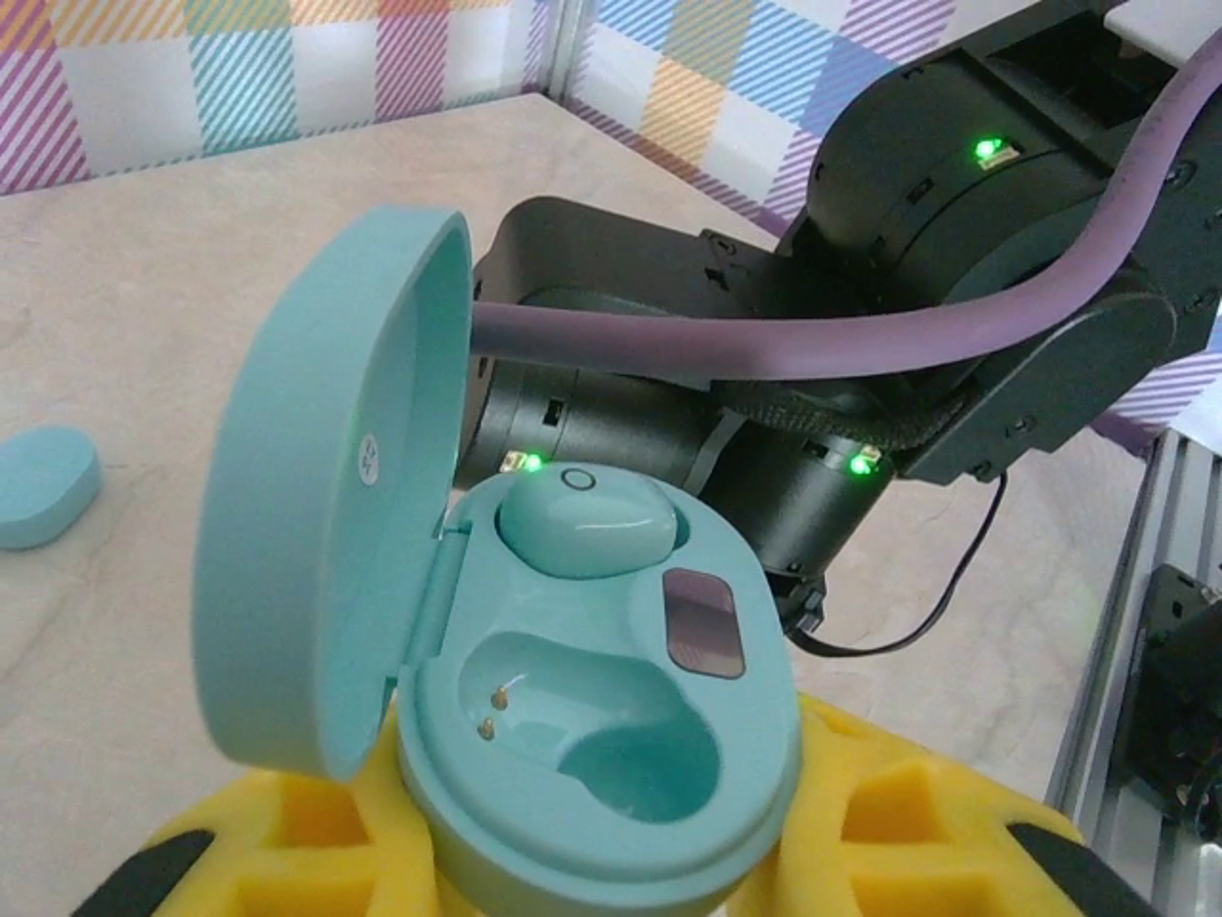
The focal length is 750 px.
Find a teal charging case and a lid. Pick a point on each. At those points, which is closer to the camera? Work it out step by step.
Teal charging case: at (569, 631), depth ≈ 7.7 cm
Lid: at (340, 425), depth ≈ 5.3 cm
Compare the depths: 5.3 < 7.7
Closer: lid
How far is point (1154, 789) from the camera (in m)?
0.393
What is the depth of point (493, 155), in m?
0.707
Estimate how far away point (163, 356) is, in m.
0.431
